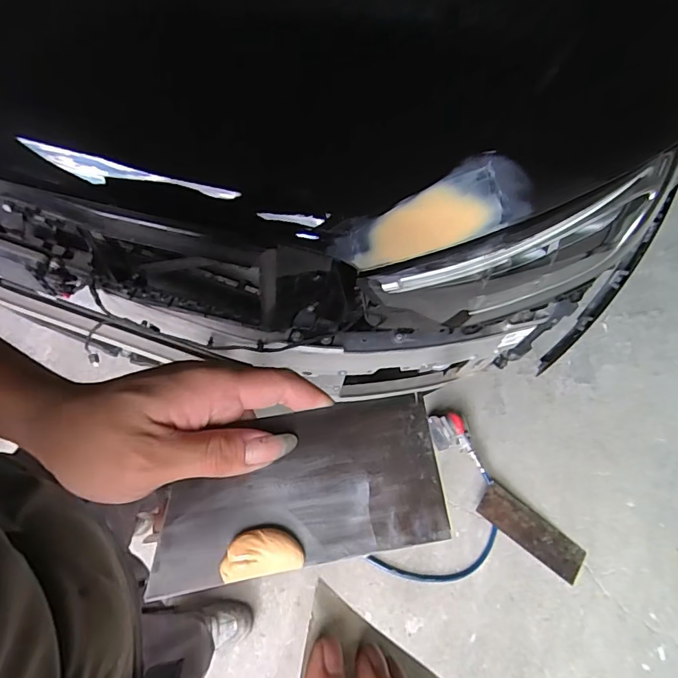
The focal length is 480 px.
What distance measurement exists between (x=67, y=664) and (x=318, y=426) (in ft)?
0.827

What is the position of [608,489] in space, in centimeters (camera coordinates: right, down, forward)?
(78.2, 43.7, 138.4)

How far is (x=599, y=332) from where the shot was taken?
5.287 ft

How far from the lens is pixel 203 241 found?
24.57 inches

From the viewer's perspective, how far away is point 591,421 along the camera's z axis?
4.852 feet

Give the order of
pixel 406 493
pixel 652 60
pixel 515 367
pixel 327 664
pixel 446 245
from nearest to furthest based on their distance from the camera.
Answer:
pixel 327 664
pixel 406 493
pixel 446 245
pixel 652 60
pixel 515 367

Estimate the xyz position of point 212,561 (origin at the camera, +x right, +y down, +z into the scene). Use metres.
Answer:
(-0.060, 0.105, 0.225)

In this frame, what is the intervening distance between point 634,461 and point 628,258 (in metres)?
0.836

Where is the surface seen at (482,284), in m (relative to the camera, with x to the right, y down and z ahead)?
(0.220, -0.084, 0.731)

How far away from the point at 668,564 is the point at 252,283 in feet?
4.396

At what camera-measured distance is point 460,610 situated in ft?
3.964

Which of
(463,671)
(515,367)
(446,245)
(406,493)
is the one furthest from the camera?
(515,367)

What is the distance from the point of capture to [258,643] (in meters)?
1.129

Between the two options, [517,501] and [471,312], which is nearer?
[471,312]

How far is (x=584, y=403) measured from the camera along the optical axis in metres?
1.490

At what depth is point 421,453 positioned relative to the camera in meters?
0.248

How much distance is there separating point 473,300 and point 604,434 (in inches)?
40.10

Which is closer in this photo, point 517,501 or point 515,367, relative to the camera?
point 517,501

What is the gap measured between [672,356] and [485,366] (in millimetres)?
911

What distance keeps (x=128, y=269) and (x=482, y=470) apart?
1.048 m

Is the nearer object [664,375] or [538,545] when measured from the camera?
[538,545]

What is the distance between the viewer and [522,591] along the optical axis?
1242mm

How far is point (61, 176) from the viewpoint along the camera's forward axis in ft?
1.753
